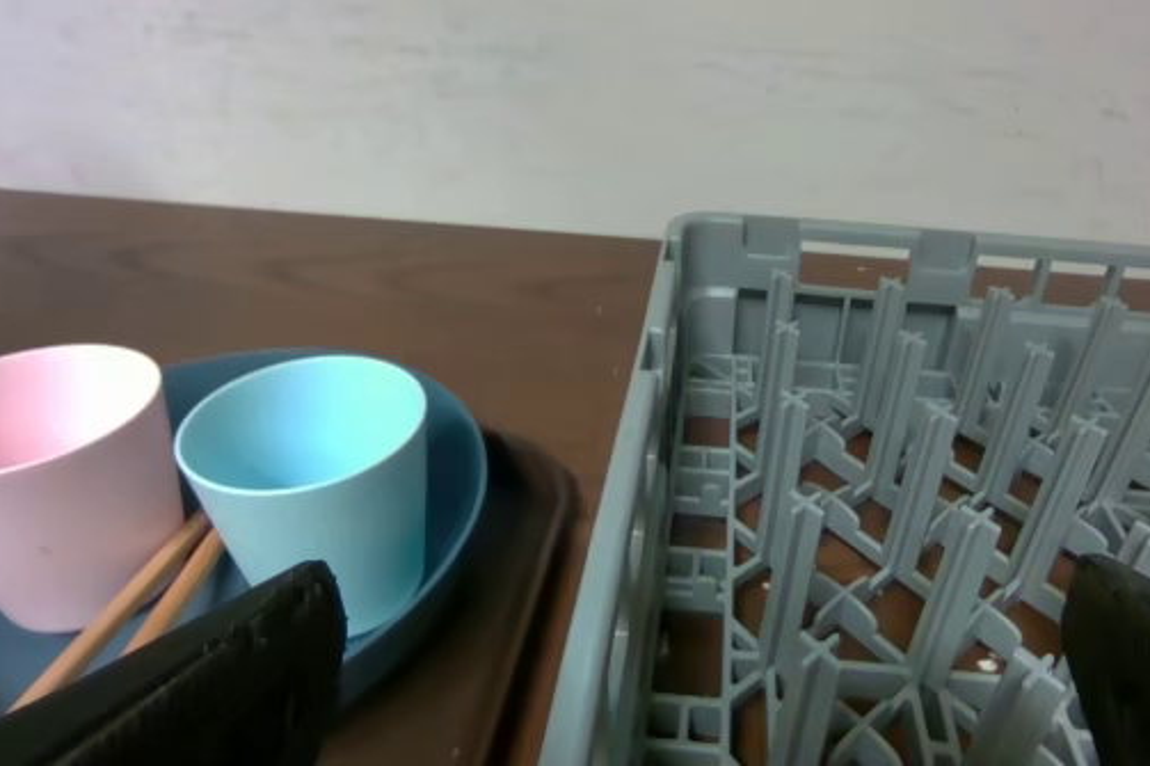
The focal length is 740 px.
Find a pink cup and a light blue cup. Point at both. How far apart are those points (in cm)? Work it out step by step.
Pink cup: at (69, 481), depth ≈ 22.7 cm
Light blue cup: at (298, 444), depth ≈ 27.8 cm
Difference in the image plane ≈ 4.5 cm
Depth difference = 27.8 - 22.7 = 5.1 cm
Straight-line distance = √(difference in the image plane² + depth difference²) = √(4.5² + 5.1²) = 6.8 cm
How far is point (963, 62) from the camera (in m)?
0.53
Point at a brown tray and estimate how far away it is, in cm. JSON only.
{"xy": [426, 721], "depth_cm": 24.5}
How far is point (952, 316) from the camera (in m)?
0.41
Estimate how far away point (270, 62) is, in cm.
56.8
